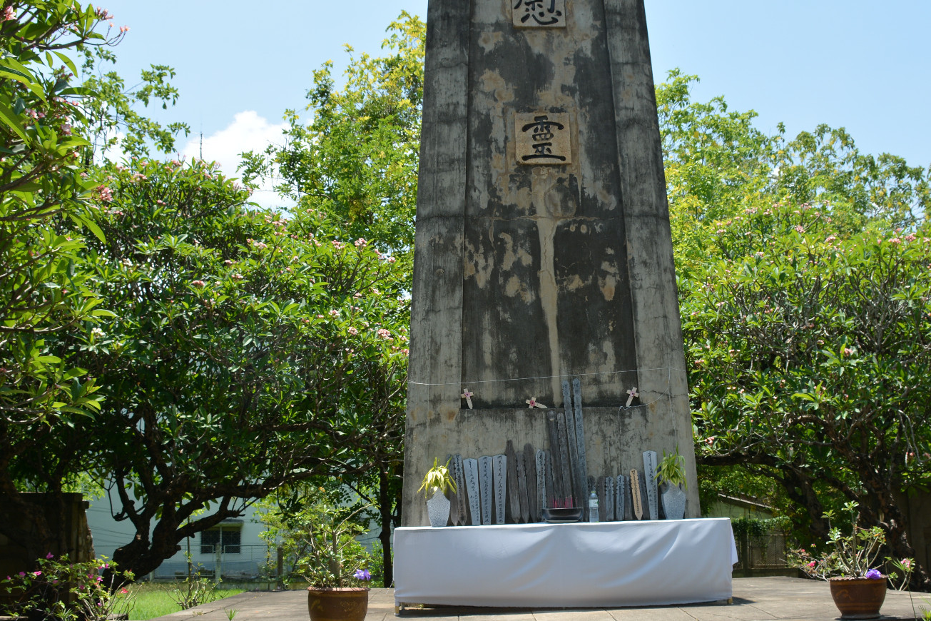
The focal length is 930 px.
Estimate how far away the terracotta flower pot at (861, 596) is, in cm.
557.8
